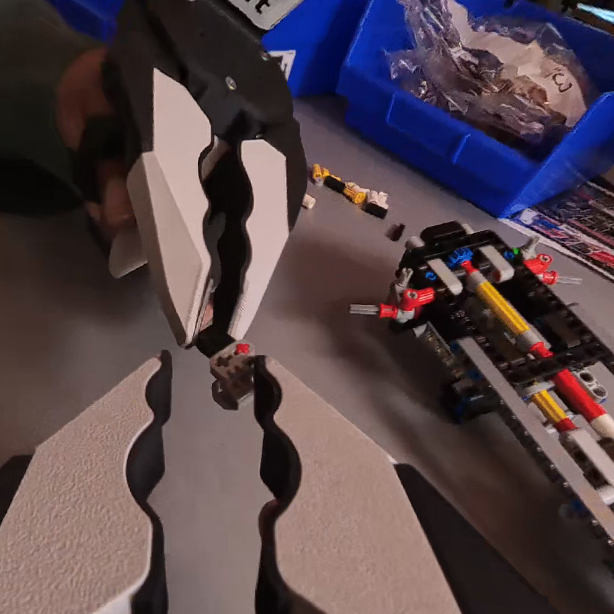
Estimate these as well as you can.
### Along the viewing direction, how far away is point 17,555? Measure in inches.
2.4 in

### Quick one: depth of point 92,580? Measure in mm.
60 mm

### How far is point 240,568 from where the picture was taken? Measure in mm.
168 mm

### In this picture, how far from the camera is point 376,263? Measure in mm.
369 mm

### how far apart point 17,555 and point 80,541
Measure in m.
0.009 m

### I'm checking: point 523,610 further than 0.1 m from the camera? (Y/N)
N

